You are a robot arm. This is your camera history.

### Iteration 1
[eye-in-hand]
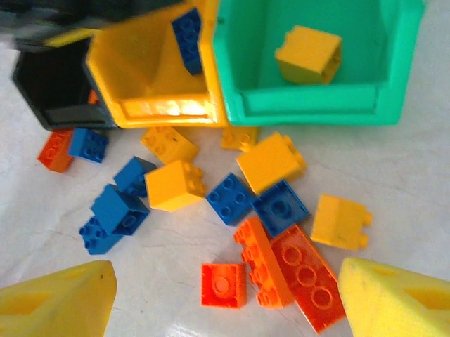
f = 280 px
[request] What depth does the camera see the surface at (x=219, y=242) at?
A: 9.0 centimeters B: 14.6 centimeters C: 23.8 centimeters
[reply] C
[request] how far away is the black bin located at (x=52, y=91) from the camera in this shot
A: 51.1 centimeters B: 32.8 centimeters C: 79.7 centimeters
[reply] B
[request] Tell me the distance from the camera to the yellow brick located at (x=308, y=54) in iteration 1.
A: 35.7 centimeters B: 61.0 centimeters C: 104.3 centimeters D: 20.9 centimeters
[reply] D
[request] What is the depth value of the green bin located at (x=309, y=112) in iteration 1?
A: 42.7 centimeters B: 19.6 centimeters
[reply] B

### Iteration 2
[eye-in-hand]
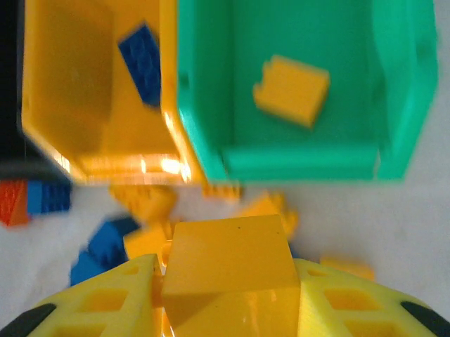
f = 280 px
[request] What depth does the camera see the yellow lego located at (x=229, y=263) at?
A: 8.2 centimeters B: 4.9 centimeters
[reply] A
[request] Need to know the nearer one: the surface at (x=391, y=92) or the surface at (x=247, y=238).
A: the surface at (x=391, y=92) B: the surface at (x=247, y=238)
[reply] B
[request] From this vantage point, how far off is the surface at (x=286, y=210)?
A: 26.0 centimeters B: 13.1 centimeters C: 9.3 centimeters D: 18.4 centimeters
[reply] D
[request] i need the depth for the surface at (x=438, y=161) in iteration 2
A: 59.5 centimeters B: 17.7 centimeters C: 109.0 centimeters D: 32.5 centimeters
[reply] B
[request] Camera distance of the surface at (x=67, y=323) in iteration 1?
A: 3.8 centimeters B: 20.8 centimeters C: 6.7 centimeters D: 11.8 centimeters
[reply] C
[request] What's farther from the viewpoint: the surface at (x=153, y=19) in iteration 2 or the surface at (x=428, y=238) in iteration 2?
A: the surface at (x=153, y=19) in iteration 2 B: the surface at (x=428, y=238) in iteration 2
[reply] A
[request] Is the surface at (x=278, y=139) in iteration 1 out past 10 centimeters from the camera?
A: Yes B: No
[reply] A
